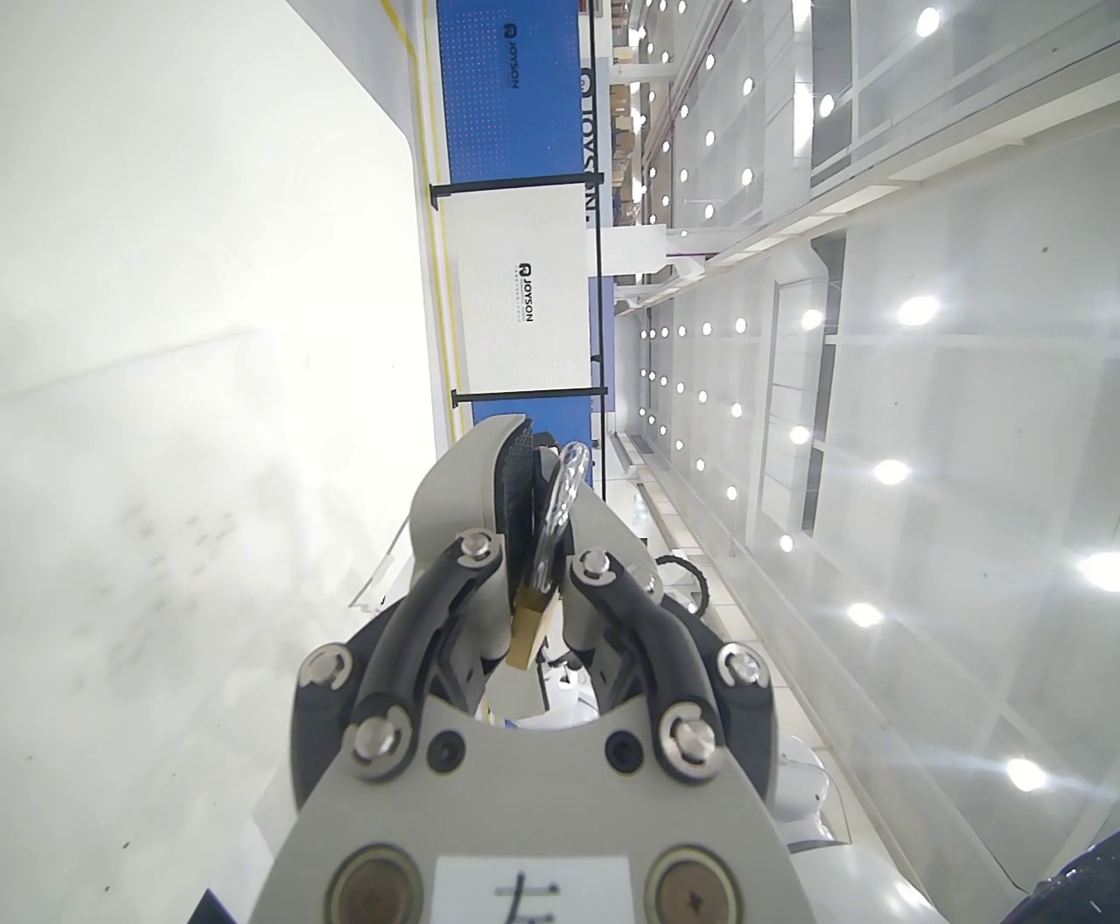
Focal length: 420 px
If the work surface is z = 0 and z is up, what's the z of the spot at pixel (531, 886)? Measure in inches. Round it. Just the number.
9
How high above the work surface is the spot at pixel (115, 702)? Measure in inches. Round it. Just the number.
0
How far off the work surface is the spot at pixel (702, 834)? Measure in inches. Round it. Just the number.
9
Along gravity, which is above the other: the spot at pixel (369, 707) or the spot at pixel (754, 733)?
spot at pixel (754, 733)
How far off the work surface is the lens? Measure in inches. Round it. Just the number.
9
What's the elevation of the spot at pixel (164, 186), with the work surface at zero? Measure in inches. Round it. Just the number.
0
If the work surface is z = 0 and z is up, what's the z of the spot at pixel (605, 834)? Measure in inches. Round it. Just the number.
9
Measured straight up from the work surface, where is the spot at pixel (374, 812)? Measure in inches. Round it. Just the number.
8
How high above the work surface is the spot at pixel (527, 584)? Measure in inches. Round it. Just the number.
8
